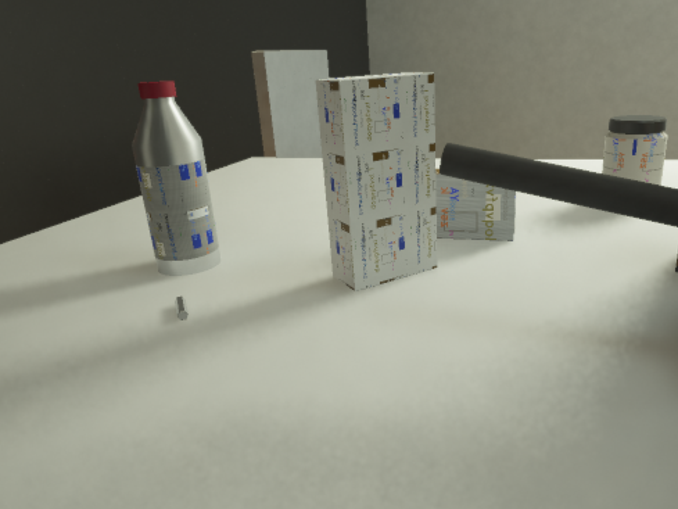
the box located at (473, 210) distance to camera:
52.9 centimeters
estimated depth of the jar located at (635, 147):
57.7 centimeters
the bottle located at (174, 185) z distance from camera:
48.1 centimeters
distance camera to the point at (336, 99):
39.5 centimeters
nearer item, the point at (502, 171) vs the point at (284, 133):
the point at (502, 171)
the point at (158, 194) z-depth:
48.4 centimeters
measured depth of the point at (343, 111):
39.2 centimeters
